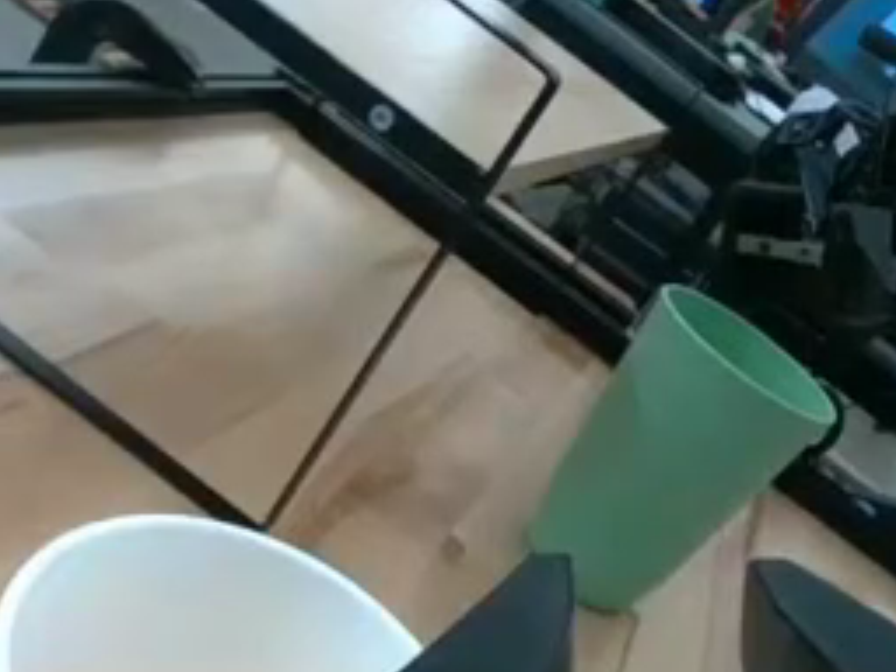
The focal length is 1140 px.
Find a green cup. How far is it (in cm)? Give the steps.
Location: (708, 411)
Edges: (604, 395), (727, 519)
Apparent size = sqrt((727 - 604)**2 + (519 - 395)**2) = 175 px
Physical size ~ 8.6 cm
Depth = focal length * physical size / apparent size = 1140 * 8.6 / 175 = 56.0 cm
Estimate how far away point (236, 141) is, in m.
0.765
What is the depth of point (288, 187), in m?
0.760
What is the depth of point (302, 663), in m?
0.241
